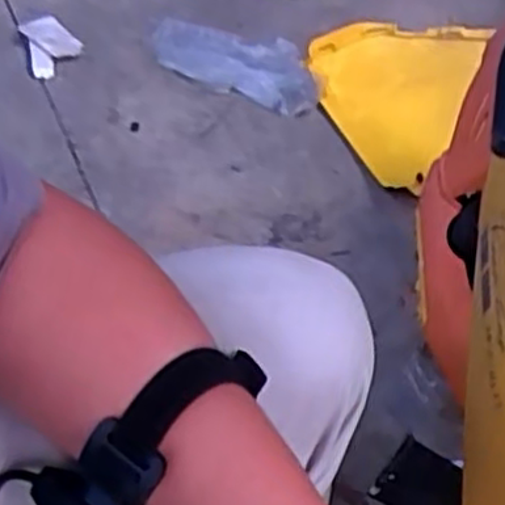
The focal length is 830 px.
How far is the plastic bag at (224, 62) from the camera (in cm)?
130.1
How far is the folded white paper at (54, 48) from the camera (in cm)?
127.9
